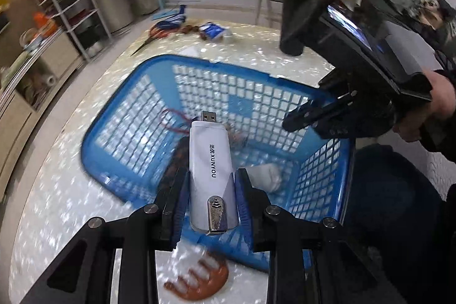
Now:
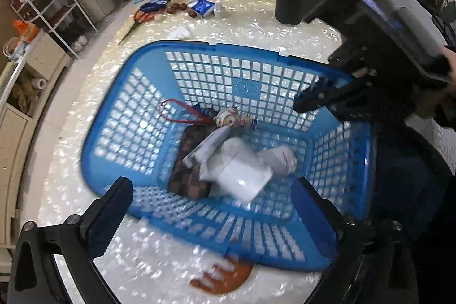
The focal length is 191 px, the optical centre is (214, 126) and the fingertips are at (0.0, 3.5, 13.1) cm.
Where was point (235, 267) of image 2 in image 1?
[210, 275]
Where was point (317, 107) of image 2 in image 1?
[303, 127]
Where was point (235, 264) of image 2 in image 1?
[211, 272]
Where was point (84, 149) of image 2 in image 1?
[86, 141]
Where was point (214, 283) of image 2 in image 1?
[188, 289]
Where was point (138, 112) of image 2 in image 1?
[140, 116]
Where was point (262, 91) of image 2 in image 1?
[254, 110]
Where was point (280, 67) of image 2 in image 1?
[270, 87]
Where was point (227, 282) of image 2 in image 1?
[200, 289]
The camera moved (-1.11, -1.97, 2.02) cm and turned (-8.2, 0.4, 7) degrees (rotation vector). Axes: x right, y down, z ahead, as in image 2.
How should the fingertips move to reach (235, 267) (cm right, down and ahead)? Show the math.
In image 1: (210, 275)
Lens distortion: large, but it mostly cancels out here
With the camera's turn undone = (210, 275) rotated by (8.2, -0.4, -7) degrees = (224, 235)
Parallax in y = 235 - 267 = -32 px
Pixels from centre = 235 - 126 = 109 px
Depth = (focal length * move down - pixels from centre * move ahead) / parallax = (191 * (-1.97) - 109 * 2.02) / (-32) = (-376.27 - 220.18) / (-32) = -596.45 / (-32) = 18.6 cm
Right of the camera ~ 2.6 cm
Down from the camera ~ 17.4 cm
Offset = (right, down, depth) - fingertips = (2.6, 17.4, 18.6) - (0.0, 3.5, 13.1) = (2.6, 13.9, 5.5) cm
If I closed now, would that point be between the fingertips? no
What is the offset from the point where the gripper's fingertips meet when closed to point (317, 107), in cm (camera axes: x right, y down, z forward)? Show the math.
In image 1: (303, 127)
Lens distortion: too large to triangulate
Depth by eye ~ 17.4 cm
Right of the camera ~ 10.5 cm
Down from the camera ~ -1.9 cm
Offset = (right, down, depth) - fingertips = (10.5, -1.9, 17.4) - (0.0, 3.5, 13.1) = (10.5, -5.4, 4.3) cm
If I closed now, would that point be between the fingertips? no
